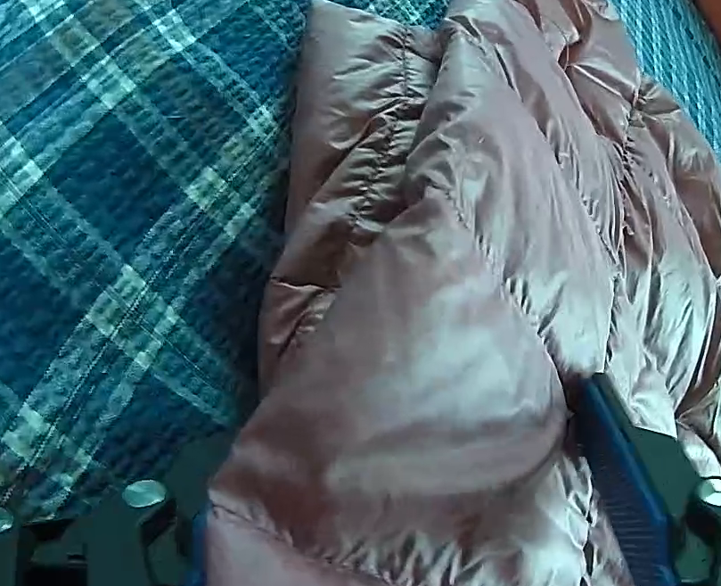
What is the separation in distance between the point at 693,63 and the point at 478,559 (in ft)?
2.676

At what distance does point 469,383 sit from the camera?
98 mm

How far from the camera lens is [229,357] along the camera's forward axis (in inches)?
4.37

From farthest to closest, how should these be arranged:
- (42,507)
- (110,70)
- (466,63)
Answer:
1. (466,63)
2. (110,70)
3. (42,507)

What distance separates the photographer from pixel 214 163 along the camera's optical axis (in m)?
0.118

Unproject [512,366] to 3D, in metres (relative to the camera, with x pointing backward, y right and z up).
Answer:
(-0.105, 0.030, -0.015)

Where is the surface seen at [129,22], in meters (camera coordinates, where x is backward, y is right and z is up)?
(-0.110, -0.057, 0.061)

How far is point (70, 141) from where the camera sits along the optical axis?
0.320 feet

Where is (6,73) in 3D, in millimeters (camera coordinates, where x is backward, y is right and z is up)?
(-89, -75, 42)

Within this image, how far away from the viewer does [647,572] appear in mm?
71

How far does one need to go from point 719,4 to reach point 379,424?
151.0 centimetres

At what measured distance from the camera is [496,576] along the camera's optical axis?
93 millimetres

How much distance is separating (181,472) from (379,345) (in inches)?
1.63

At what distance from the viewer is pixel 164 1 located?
0.384 feet

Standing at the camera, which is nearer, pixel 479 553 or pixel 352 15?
pixel 479 553

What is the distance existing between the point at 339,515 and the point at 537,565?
44 mm

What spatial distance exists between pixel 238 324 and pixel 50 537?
0.195 ft

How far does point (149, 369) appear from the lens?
0.324 ft

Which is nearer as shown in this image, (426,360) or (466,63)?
(426,360)

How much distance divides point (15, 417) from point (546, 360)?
106mm

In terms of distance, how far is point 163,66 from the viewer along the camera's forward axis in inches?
4.50

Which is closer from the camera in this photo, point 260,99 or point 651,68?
point 260,99

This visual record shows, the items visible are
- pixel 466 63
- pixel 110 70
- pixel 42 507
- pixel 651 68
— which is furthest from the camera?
pixel 651 68
